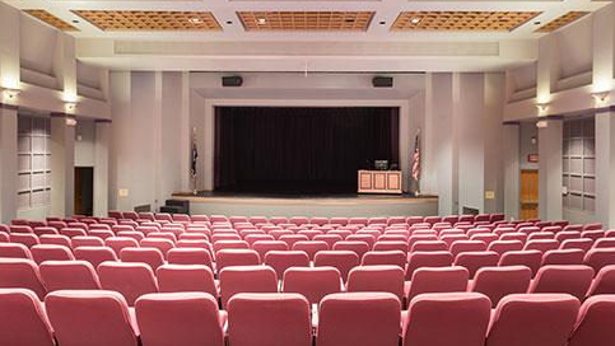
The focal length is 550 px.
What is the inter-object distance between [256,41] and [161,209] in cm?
618

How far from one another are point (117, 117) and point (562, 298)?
55.8ft

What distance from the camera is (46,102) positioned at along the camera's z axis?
14213mm

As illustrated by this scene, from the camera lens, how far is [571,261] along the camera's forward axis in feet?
18.6

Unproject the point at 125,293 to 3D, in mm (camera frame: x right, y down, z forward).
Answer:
(-1540, 1019, 4683)

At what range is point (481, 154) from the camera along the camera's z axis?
57.6 feet

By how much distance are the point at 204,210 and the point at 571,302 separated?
1559cm

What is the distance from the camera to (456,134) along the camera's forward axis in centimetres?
1779

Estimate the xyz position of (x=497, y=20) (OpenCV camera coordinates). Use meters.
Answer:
(4.69, -3.75, 13.80)

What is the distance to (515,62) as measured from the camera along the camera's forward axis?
52.5 feet

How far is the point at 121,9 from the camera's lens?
12.9 m

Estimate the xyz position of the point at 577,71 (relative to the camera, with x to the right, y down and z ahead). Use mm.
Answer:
(6971, -2609, 14339)

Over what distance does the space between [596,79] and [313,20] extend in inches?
267

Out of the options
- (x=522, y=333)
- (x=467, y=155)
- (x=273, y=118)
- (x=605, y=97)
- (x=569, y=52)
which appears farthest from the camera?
(x=273, y=118)

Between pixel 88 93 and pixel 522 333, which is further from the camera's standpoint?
pixel 88 93

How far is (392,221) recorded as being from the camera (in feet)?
40.7

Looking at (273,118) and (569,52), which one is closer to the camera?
(569,52)

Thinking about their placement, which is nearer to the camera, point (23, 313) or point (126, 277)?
point (23, 313)

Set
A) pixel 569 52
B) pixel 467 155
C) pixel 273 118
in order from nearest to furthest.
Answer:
1. pixel 569 52
2. pixel 467 155
3. pixel 273 118

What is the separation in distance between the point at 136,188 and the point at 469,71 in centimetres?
1137

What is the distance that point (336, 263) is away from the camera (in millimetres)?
5783

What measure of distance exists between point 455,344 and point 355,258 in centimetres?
259

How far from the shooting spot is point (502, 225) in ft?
36.5
